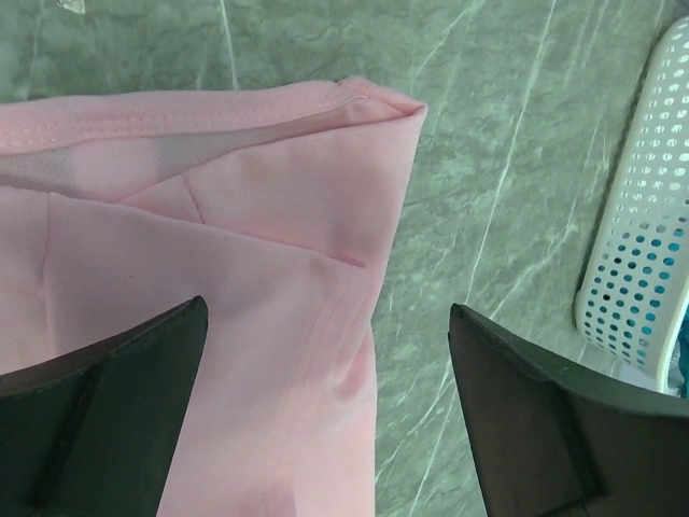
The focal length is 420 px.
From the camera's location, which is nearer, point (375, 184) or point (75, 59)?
point (75, 59)

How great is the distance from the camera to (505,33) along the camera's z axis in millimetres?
238

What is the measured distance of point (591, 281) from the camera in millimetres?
380

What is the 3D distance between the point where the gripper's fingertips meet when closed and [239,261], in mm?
44

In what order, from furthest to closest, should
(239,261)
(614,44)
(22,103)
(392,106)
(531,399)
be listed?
(614,44)
(392,106)
(239,261)
(22,103)
(531,399)

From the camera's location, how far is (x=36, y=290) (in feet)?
0.437

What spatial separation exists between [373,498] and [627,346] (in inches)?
10.04

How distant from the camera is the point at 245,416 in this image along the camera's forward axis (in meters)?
0.191

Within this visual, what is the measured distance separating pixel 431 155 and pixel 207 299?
5.46 inches

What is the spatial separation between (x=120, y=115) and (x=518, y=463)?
0.149 meters

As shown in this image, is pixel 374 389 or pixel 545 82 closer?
pixel 374 389

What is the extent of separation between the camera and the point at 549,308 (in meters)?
0.372

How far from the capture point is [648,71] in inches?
14.02

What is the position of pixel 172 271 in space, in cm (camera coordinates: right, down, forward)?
(-6.3, 0.4, 15.5)

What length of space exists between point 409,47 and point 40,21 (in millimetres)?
146

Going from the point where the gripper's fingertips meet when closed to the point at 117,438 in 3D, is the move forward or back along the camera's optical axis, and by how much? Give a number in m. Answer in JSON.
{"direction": "back", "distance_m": 0.057}

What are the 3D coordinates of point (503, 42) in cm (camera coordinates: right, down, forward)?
(9.2, -12.5, 23.9)

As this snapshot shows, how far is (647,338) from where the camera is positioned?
1.107 feet

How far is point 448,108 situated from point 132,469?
0.212 metres

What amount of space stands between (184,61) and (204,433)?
0.148 metres

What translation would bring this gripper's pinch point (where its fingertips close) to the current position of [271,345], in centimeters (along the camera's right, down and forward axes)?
(-2.6, 2.0, 3.9)

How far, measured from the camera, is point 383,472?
0.280 meters

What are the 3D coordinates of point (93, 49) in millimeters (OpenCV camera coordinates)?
(-75, -64, 126)

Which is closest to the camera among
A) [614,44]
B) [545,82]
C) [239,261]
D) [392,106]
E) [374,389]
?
[239,261]

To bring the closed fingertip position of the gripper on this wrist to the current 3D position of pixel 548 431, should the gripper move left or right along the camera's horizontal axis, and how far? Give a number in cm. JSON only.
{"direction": "right", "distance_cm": 4.3}

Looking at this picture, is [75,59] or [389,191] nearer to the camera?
[75,59]

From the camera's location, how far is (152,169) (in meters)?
0.145
